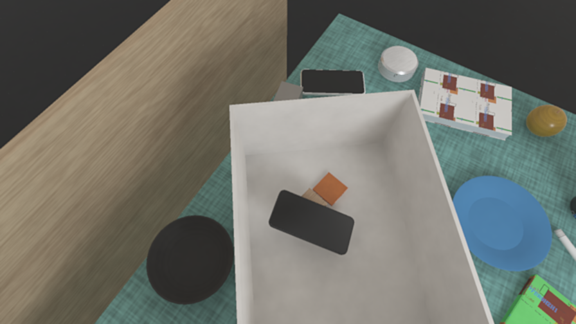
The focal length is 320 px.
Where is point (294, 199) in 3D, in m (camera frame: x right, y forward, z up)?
(0.010, 0.547, -0.065)

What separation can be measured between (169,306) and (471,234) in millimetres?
547

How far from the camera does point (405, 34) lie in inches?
76.13

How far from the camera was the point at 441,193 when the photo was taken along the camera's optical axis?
454 millimetres

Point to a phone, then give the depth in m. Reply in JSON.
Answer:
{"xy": [332, 82], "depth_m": 0.727}

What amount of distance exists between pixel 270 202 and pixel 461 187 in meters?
0.366

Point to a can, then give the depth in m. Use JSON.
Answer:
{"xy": [398, 63], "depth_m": 0.717}

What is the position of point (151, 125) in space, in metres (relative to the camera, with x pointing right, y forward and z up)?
(-0.285, 0.664, 0.076)

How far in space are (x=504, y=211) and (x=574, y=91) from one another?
1.716 m

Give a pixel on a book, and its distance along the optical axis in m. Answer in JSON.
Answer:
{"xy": [466, 103], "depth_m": 0.688}

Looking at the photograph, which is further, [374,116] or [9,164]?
[374,116]

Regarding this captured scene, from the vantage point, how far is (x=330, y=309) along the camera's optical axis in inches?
20.89

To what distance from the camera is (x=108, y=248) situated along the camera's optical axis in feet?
2.449

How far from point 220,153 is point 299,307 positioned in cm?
61.4

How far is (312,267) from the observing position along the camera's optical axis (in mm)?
559

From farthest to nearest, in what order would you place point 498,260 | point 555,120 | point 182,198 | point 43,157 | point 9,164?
point 182,198, point 555,120, point 498,260, point 43,157, point 9,164

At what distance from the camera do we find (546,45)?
190.3 centimetres

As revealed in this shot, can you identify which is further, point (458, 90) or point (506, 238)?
point (458, 90)

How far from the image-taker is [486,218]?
59.9cm

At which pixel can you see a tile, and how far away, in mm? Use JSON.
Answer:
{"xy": [330, 189], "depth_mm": 615}

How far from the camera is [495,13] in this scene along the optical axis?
201.9cm
